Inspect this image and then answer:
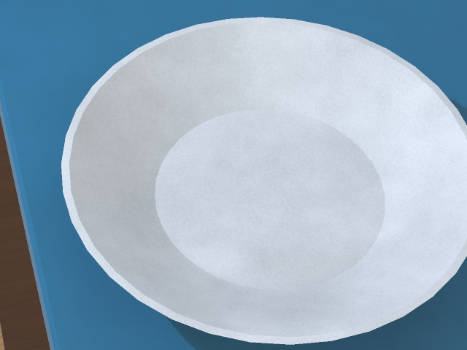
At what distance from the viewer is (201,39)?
51.9cm

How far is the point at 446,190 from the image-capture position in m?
0.480

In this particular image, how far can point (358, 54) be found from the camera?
1.704 feet

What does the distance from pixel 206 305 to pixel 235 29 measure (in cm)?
13.6

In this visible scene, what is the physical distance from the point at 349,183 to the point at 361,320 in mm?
78

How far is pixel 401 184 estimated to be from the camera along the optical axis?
49.2 cm

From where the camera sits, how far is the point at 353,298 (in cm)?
45.0

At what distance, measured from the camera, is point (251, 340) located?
42.4cm

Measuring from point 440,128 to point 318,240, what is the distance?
0.070 metres

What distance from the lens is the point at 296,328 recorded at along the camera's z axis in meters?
0.432

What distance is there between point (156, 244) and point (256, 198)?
47mm

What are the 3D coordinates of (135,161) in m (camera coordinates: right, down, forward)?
(-0.039, -0.005, 0.491)

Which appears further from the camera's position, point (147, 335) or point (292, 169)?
point (292, 169)

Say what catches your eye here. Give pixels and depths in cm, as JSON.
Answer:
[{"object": "plate", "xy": [270, 180], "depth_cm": 49.4}]

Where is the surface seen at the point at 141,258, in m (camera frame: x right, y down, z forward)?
(-0.034, 0.031, 0.455)

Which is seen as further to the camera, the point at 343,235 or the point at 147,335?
the point at 343,235

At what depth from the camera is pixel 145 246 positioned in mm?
463

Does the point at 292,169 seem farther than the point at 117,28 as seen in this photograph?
No
